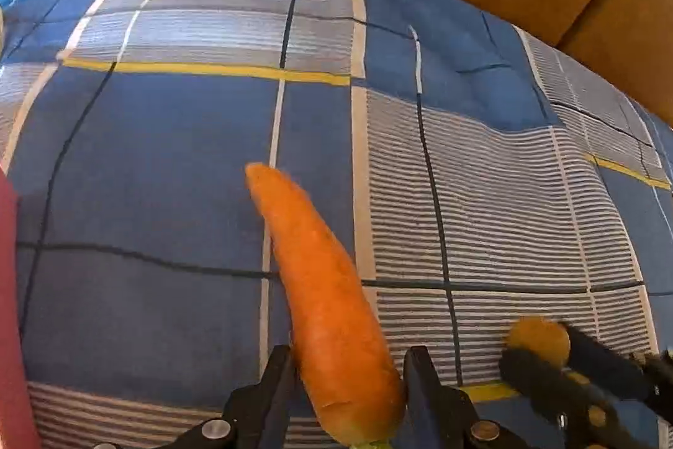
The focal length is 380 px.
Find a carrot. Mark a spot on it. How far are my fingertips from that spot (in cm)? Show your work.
Where the fingertips would meet: at (346, 355), depth ~ 13.1 cm
Carrot: at (349, 374), depth ~ 10.5 cm
Forward = object depth - fingertip depth = 10.5 - 13.1 = -2.6 cm
Right of the fingertips ~ 0.1 cm
Down from the fingertips ~ -0.1 cm
Straight-line distance = sqrt(forward**2 + right**2 + down**2) = sqrt((-2.6)**2 + 0.1**2 + (-0.1)**2) = 2.6 cm
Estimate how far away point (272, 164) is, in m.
0.160
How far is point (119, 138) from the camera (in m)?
0.140
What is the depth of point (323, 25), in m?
0.191
